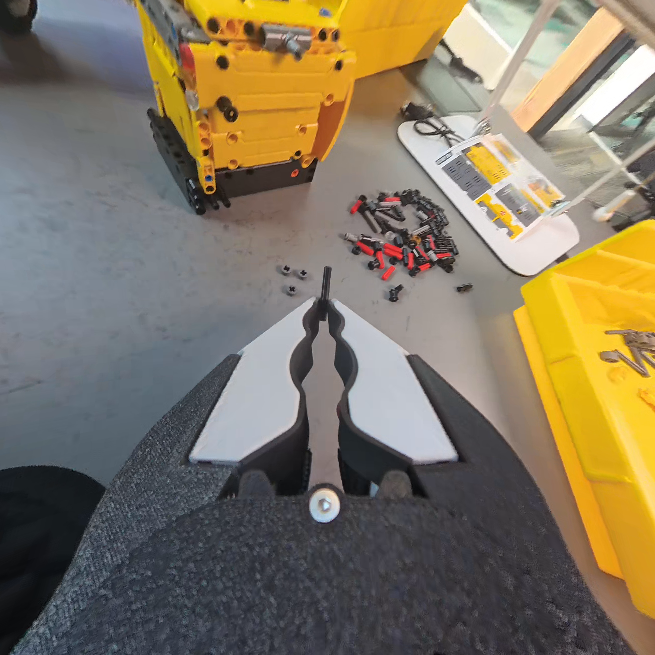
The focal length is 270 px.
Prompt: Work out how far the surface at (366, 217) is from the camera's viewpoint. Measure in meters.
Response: 0.242 meters

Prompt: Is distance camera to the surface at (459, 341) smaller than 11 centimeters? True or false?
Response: false

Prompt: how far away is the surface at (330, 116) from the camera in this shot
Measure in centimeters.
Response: 18.3 centimeters

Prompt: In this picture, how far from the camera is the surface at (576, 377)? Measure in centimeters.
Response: 18.2 centimeters

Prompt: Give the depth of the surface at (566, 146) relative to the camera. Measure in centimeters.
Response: 233.5 centimeters

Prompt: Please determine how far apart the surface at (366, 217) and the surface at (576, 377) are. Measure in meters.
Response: 0.194 meters

